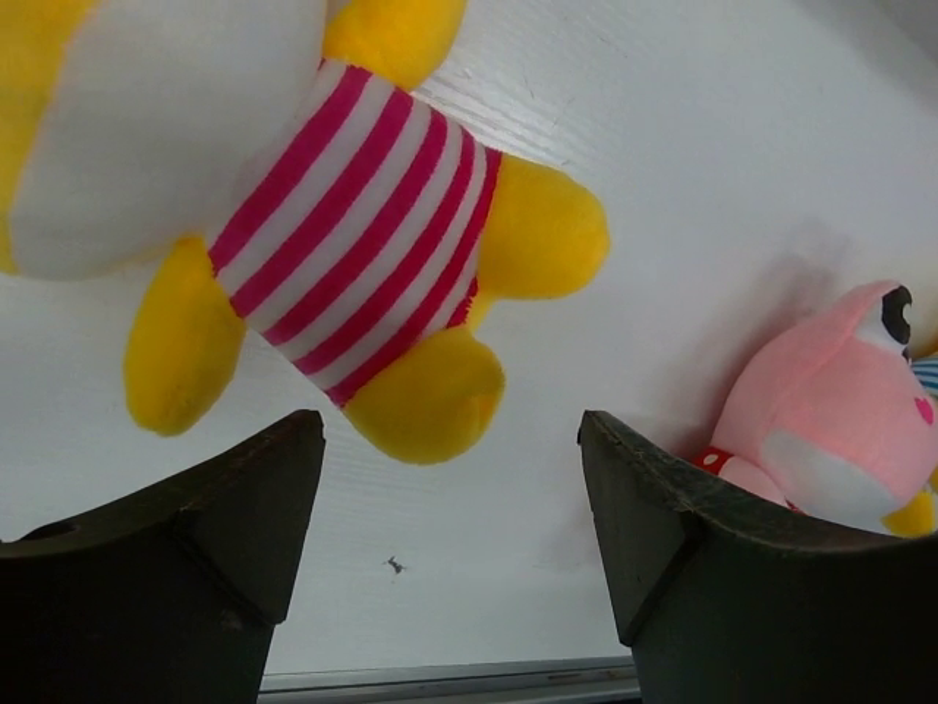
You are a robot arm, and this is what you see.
In which direction and by how much should the end effector translate sideways to align with the pink toy? No need to be exact.
=> right 16 centimeters
Quick one: depth of the pink toy? No need to be exact.
=> 25 centimeters
